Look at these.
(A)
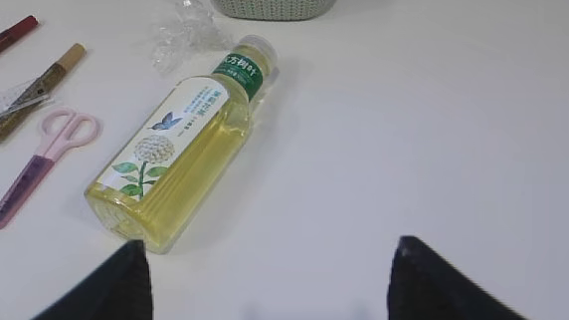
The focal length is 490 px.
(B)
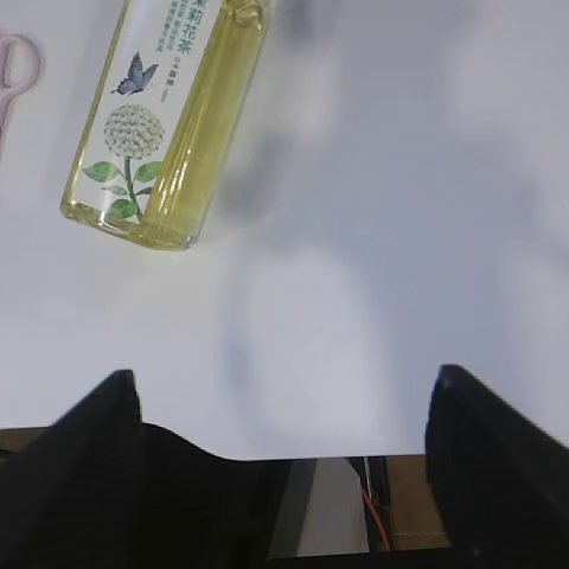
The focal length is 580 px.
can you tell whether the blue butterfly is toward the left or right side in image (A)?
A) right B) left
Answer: B)
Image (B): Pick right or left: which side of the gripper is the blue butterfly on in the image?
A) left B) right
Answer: A)
